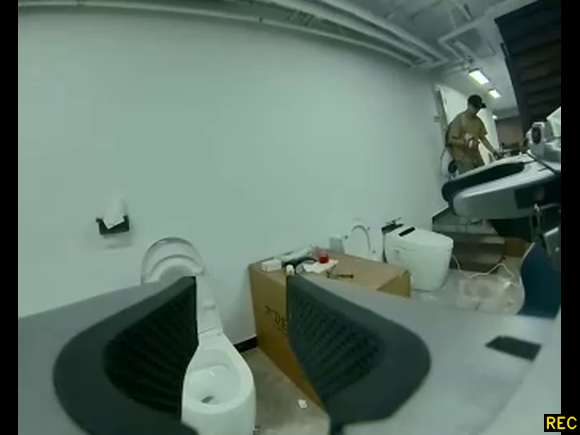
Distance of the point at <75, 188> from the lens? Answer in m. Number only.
1.02
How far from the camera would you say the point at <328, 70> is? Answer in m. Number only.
2.08
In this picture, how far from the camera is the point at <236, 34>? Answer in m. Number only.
1.49
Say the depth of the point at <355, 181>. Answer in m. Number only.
2.33
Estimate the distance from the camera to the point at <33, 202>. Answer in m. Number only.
0.88
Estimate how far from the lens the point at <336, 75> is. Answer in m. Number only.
2.14
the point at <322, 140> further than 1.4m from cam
Yep.
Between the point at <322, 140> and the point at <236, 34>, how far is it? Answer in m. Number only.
1.15
